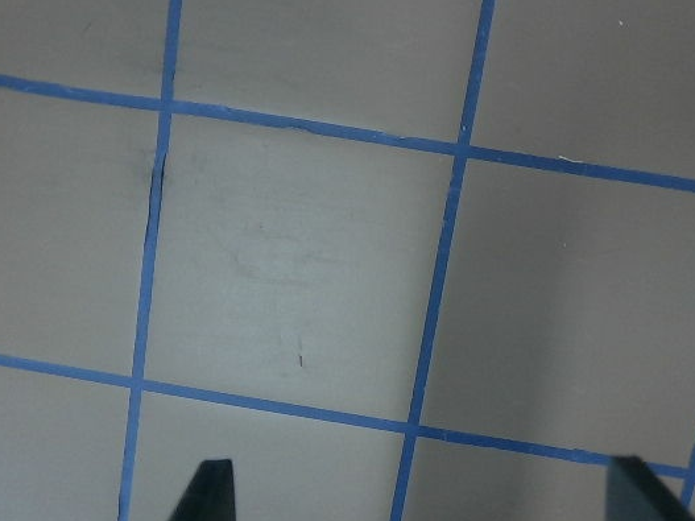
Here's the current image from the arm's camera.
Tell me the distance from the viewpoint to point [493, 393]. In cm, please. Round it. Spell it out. Fifty-one centimetres.
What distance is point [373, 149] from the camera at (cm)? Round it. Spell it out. Forty-nine centimetres.
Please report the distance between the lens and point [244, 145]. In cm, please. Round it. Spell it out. Forty-nine centimetres.
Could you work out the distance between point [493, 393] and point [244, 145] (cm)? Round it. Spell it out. Twenty-nine centimetres.
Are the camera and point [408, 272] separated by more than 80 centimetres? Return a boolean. False
